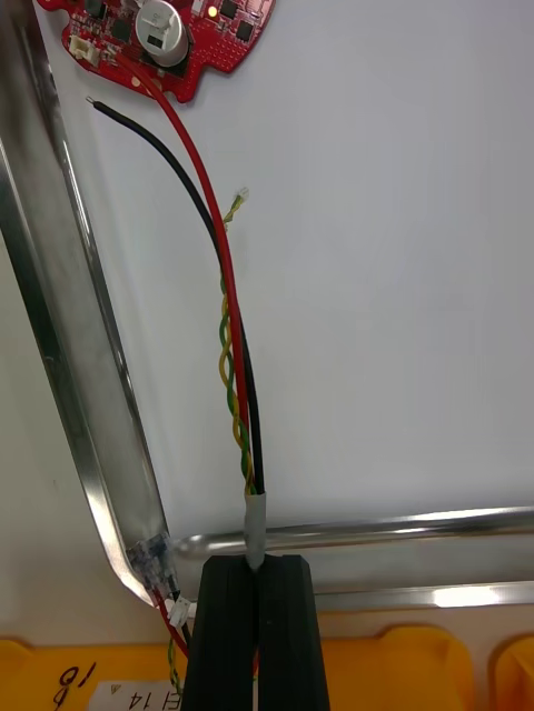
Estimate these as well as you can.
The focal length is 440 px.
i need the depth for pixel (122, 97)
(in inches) 6.8
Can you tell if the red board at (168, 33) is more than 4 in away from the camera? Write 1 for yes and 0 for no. 1
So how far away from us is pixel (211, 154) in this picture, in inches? 6.9
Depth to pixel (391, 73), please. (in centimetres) 15.9
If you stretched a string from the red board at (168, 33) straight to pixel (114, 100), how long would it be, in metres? 0.039
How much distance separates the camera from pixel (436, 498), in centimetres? 20.2
